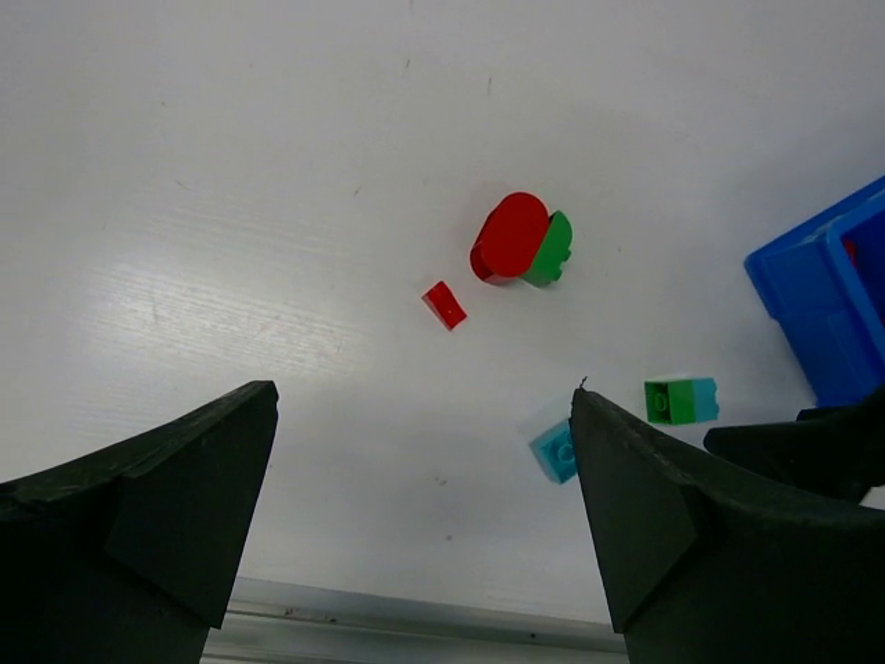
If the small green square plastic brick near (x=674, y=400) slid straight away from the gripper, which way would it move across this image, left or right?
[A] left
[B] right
B

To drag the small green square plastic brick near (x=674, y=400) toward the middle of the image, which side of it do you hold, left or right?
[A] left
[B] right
A

